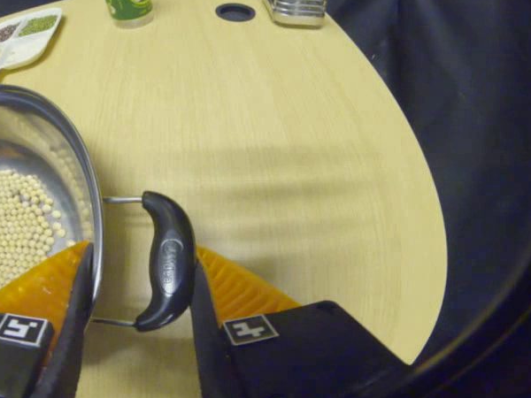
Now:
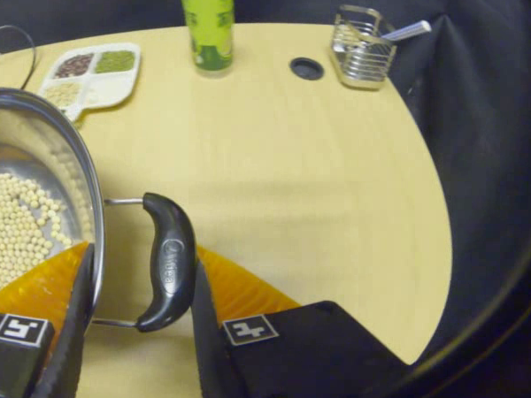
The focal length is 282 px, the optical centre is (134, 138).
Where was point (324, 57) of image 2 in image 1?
[255, 0]
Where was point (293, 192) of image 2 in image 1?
[210, 127]
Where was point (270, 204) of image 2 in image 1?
[181, 142]
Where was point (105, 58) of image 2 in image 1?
[30, 24]
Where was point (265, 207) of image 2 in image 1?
[176, 145]
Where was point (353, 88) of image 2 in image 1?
[289, 27]
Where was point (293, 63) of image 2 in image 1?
[220, 8]
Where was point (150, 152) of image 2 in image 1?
[57, 102]
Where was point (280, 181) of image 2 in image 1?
[195, 117]
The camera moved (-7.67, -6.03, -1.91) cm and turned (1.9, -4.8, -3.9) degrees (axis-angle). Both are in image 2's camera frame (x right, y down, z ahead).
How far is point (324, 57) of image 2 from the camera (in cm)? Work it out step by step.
In image 1: (255, 0)
Lens distortion: too large to triangulate
Estimated depth ≈ 36.5 cm
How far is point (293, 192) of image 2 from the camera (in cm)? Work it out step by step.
In image 1: (210, 127)
Lens distortion: too large to triangulate
Estimated depth ≈ 25.4 cm
